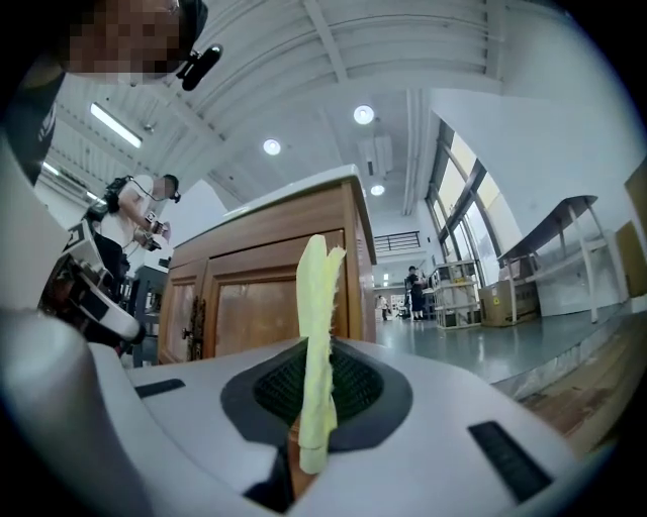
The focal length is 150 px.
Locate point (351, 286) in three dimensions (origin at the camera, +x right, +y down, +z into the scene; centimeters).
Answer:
(2.8, 2.4, 14.8)

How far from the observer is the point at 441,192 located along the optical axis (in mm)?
3719

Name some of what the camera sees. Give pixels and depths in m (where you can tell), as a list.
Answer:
- doors (264, 314): 0.183 m
- cloth (318, 334)
- person (143, 213)

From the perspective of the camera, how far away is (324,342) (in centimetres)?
8.5

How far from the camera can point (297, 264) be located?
179mm

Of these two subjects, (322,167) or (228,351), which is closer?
(228,351)

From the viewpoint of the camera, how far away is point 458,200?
2.846 m

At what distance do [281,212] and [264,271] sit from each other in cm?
9.1

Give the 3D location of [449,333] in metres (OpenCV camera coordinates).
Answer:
(1.504, 0.857, 1.403)

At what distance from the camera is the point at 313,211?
0.197 m

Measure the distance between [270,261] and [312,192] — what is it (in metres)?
0.114

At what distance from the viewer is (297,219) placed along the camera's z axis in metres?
0.202

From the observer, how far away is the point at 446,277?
1763 millimetres

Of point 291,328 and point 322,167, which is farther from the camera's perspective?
point 322,167

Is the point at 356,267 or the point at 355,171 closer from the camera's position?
the point at 356,267

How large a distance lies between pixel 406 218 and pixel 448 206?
248.5 cm

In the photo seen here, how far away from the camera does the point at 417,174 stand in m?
4.258

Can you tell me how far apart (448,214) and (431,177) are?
154.6cm
